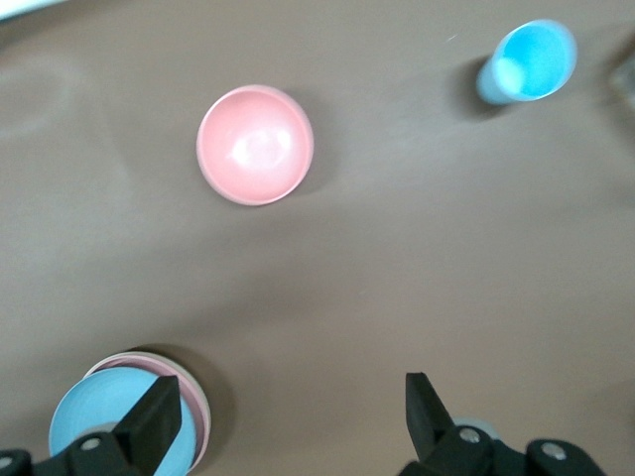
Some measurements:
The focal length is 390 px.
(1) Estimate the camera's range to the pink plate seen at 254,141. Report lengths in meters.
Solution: 0.495
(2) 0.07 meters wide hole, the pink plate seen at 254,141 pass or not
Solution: nope
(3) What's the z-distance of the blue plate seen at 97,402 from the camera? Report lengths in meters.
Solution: 0.508
